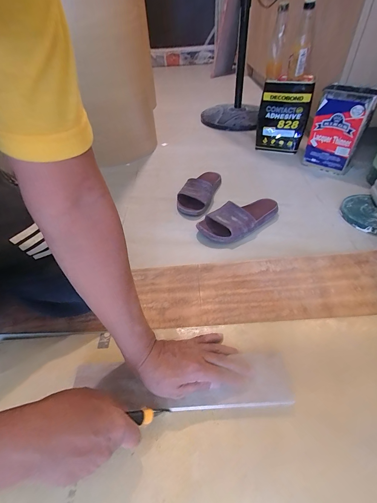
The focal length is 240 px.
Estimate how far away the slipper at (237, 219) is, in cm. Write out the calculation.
Edge pixels: (207, 239), (271, 199)
Physical size across the line of sight ≈ 20.5 cm
Apparent size = √((271 − 207)² + (239 − 199)²) = 75 px
Distance from the camera = focal length × physical size ÷ apparent size = 240 × 20.5 ÷ 75 = 65.6 cm
